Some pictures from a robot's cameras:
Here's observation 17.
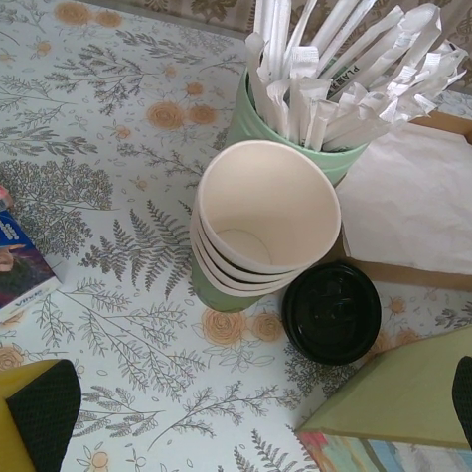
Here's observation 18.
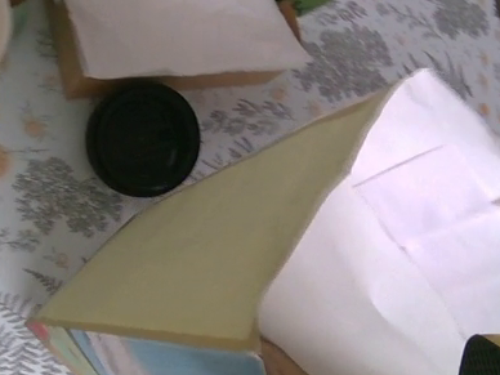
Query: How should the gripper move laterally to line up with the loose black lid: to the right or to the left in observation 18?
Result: Left.
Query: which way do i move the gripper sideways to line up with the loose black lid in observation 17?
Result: Right.
